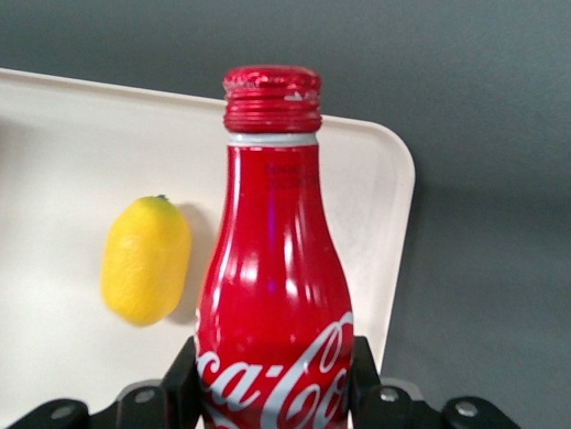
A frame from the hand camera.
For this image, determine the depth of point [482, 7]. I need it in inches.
10.8 in from the camera.

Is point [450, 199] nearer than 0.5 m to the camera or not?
Yes

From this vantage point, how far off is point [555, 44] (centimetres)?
I'd say 26.9 cm.

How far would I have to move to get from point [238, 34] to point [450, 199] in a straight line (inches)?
Straight line: 7.3 in.

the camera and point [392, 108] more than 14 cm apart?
Yes

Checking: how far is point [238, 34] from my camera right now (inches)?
Roughly 11.7 in from the viewpoint.

